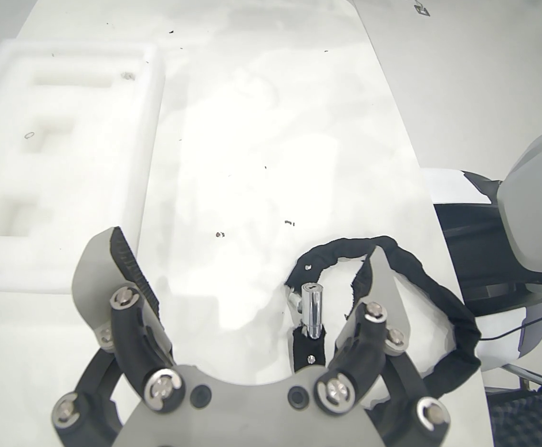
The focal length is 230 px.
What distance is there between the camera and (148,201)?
0.242 metres

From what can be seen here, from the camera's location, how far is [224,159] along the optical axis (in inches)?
11.17

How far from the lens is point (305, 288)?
205 mm

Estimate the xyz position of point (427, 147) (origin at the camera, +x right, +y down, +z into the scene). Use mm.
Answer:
(842, -410, 1283)

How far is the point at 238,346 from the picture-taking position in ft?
0.696

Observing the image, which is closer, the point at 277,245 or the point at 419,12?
the point at 277,245

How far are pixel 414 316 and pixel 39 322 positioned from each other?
0.386 m

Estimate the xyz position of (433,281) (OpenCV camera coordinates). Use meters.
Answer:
(0.179, 0.064, 0.256)

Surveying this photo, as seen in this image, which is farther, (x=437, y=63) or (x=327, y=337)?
(x=437, y=63)

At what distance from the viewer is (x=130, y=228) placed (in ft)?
0.658

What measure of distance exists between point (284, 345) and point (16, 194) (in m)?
0.298

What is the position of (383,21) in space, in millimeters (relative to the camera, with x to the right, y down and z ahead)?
(792, -1421, 1636)

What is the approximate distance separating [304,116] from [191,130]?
162 mm

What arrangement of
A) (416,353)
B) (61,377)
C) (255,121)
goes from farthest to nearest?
(255,121) > (416,353) > (61,377)

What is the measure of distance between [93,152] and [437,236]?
1.369 feet

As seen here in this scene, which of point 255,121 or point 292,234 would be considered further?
point 255,121

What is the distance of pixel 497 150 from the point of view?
1.431 m

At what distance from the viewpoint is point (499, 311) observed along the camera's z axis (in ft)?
1.834

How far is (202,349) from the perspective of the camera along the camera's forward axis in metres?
0.203

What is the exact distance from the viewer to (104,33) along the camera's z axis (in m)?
0.321

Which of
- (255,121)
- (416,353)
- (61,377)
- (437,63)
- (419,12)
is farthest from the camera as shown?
(419,12)

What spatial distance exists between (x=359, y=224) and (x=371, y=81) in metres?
0.266

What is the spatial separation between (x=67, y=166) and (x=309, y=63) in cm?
37.6
